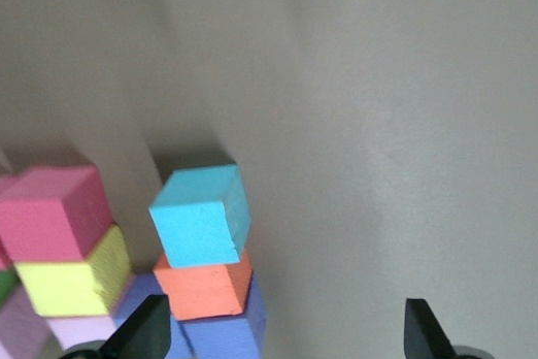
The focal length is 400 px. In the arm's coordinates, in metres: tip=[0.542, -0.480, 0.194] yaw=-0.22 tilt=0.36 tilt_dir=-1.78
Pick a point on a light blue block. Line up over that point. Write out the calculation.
Light blue block: at (199, 211)
Going straight down, the gripper lands at: (299, 140)
Offset right in the image ~ -0.076 m
Offset up in the image ~ -0.032 m
Image right, in the arm's axes = (cos(yaw), sin(yaw)) = (cos(-0.22), sin(-0.22)) = (0.976, -0.218)
Image up, in the arm's axes = (-sin(yaw), cos(yaw)) = (0.218, 0.976)
Move = offset right * image right + offset up * image up = -0.076 * (0.976, -0.218) + (-0.032) * (0.218, 0.976) = (-0.081, -0.015) m
New position = tip + move = (0.542, -0.480) + (-0.081, -0.015) = (0.461, -0.495) m
Length of the move = sqrt((-0.081)**2 + (-0.015)**2) = 0.082 m
Lined up before moving (within 0.02 m)? 0.082 >= 0.02, so no
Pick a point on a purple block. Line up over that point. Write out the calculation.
Purple block: at (224, 340)
Going straight down, the gripper lands at: (299, 140)
Offset right in the image ~ -0.074 m
Offset up in the image ~ -0.172 m
Image right, in the arm's axes = (cos(yaw), sin(yaw)) = (cos(-0.22), sin(-0.22)) = (0.976, -0.218)
Image up, in the arm's axes = (-sin(yaw), cos(yaw)) = (0.218, 0.976)
Move = offset right * image right + offset up * image up = -0.074 * (0.976, -0.218) + (-0.172) * (0.218, 0.976) = (-0.110, -0.152) m
New position = tip + move = (0.542, -0.480) + (-0.110, -0.152) = (0.432, -0.632) m
Length of the move = sqrt((-0.110)**2 + (-0.152)**2) = 0.188 m
Lined up before moving (within 0.02 m)? 0.188 >= 0.02, so no
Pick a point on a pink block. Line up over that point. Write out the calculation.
Pink block: at (53, 215)
Going straight down, the gripper lands at: (299, 140)
Offset right in the image ~ -0.194 m
Offset up in the image ~ -0.036 m
Image right, in the arm's axes = (cos(yaw), sin(yaw)) = (cos(-0.22), sin(-0.22)) = (0.976, -0.218)
Image up, in the arm's axes = (-sin(yaw), cos(yaw)) = (0.218, 0.976)
Move = offset right * image right + offset up * image up = -0.194 * (0.976, -0.218) + (-0.036) * (0.218, 0.976) = (-0.197, 0.007) m
New position = tip + move = (0.542, -0.480) + (-0.197, 0.007) = (0.345, -0.473) m
Length of the move = sqrt((-0.197)**2 + 0.007**2) = 0.197 m
Lined up before moving (within 0.02 m)? 0.197 >= 0.02, so no
